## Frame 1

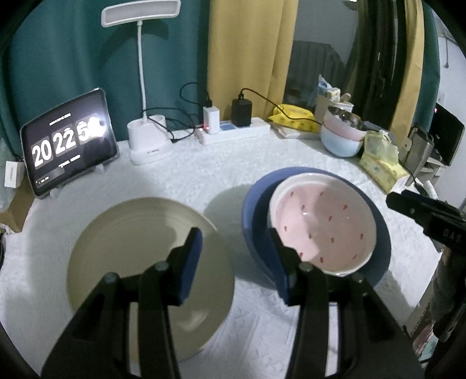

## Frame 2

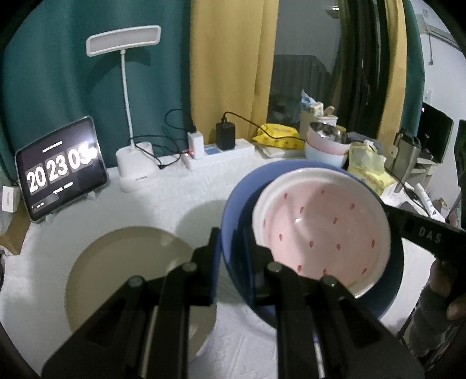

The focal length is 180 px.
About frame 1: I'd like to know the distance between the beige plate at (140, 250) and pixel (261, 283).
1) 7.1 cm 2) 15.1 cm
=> 2
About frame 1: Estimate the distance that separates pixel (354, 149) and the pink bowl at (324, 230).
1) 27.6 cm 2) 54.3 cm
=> 1
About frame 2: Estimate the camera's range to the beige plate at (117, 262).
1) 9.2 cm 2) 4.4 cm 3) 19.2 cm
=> 3
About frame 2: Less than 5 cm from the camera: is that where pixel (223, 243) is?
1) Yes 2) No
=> 2
